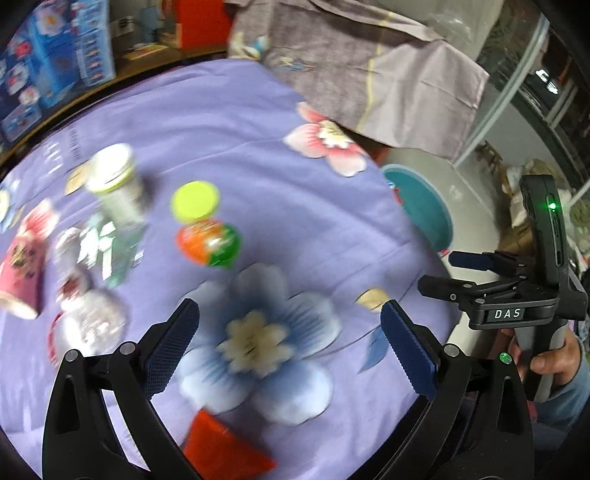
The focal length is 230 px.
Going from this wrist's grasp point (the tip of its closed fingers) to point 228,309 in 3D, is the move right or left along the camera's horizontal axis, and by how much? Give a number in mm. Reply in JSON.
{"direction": "left", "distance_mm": 58}

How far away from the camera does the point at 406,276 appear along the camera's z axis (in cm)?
25.7

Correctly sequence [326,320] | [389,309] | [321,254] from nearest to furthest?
[389,309], [326,320], [321,254]

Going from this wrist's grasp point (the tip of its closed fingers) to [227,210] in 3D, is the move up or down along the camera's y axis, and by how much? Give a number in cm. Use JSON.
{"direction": "up", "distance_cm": 6.8}

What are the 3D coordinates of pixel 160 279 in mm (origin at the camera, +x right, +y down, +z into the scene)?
(-131, 41, 203)

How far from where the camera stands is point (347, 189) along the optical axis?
0.307 metres

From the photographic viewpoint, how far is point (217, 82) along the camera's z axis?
1.161ft

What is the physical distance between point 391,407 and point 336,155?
0.346 meters

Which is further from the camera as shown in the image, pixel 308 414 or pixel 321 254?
pixel 321 254

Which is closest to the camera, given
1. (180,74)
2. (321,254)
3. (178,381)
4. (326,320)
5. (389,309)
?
(389,309)

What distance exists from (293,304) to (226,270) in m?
0.075

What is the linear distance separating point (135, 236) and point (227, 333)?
0.468 ft

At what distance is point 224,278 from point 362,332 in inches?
6.01

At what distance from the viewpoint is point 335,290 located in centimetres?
23.4

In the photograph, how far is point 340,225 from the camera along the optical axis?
273 millimetres

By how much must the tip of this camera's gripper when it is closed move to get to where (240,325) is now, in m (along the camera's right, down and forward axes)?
(-0.046, 0.046, 0.070)

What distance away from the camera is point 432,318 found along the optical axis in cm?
23.7

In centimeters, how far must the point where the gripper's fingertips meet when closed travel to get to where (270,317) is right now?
9.1

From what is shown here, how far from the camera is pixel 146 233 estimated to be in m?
0.222

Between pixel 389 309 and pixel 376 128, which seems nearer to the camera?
pixel 389 309

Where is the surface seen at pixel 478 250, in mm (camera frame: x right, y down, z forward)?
(1181, 65, 1050)

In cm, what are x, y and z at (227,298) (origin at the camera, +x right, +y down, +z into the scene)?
(-5.9, 5.7, 21.0)

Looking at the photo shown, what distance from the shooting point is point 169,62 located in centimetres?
45.3

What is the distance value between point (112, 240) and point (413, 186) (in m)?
0.607

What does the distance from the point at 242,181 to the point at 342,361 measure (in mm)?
238

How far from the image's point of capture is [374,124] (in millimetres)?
602

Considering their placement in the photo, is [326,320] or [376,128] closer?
[326,320]
